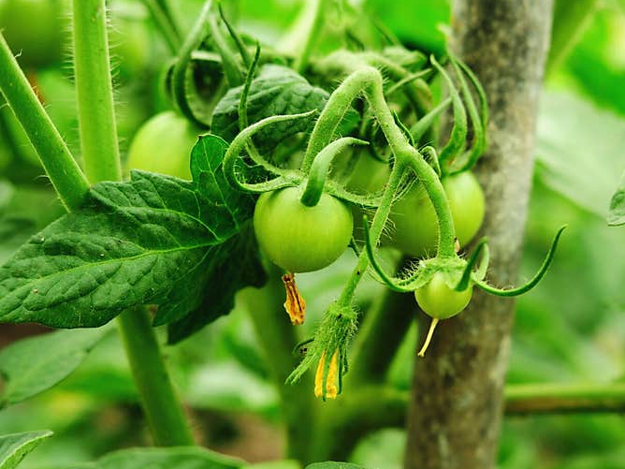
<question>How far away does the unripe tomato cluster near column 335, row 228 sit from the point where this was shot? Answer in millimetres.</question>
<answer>268</answer>
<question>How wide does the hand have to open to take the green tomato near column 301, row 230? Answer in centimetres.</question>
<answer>2.1</answer>
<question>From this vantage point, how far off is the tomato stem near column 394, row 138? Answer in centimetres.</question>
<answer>26.9</answer>
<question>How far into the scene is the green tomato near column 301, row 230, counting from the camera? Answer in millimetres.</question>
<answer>265</answer>
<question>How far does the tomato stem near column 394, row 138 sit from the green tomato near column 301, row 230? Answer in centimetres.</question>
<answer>2.9</answer>
